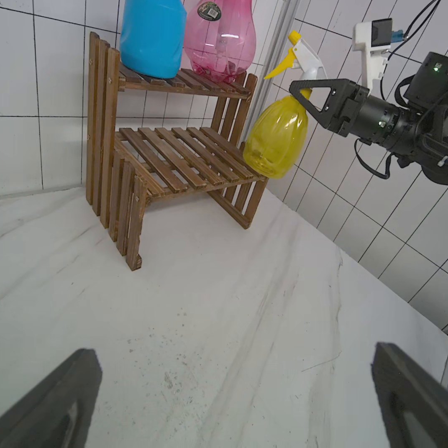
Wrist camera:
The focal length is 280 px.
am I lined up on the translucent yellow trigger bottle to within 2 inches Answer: No.
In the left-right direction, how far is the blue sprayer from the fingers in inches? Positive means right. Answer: -4.0
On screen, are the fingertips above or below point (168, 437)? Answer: Above.
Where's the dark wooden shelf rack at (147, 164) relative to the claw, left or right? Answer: left
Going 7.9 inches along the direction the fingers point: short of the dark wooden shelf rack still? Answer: Yes.
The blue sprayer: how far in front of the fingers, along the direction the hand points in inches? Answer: 15.6
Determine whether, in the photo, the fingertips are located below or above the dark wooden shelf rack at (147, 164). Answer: Below.
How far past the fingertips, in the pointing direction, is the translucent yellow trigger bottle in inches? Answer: 12.5
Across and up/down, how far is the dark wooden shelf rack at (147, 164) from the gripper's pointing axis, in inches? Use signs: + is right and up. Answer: [-5.0, -3.0]
